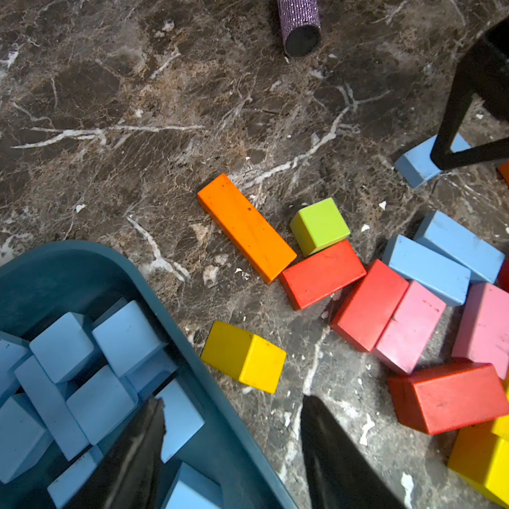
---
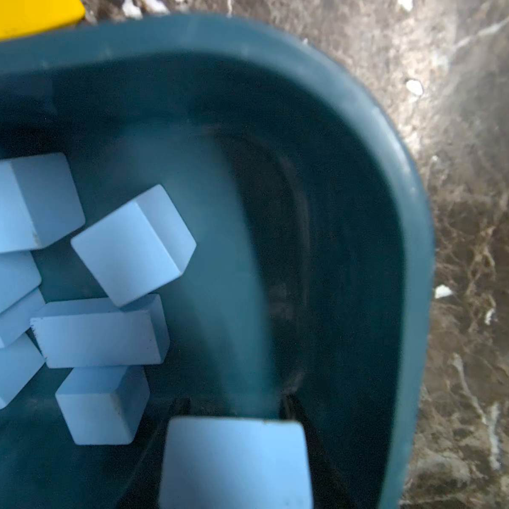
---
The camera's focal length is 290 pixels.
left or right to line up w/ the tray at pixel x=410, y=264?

right

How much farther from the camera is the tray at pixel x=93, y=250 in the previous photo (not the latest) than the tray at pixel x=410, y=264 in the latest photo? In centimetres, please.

10.4

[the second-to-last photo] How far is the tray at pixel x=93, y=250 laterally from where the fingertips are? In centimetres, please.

7.6 to the left

